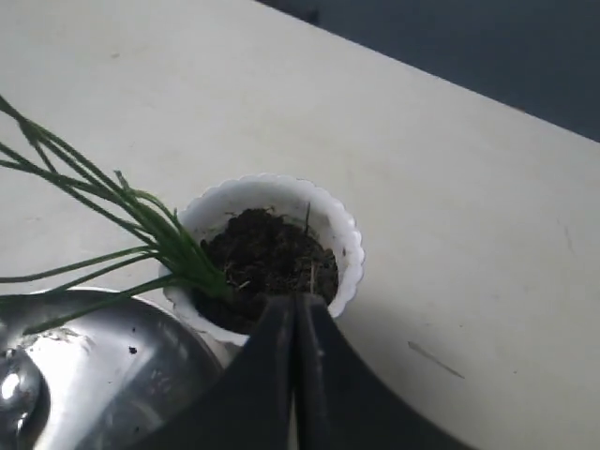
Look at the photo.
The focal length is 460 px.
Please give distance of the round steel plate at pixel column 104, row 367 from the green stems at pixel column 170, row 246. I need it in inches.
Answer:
5.1 inches
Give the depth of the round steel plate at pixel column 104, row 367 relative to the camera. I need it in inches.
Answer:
12.9 inches
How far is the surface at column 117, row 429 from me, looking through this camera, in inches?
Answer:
12.0 inches
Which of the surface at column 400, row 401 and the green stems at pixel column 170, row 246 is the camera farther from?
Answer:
the green stems at pixel column 170, row 246
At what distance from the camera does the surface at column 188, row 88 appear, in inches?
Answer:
21.7 inches
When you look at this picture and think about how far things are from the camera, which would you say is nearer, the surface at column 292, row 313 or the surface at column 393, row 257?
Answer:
the surface at column 292, row 313
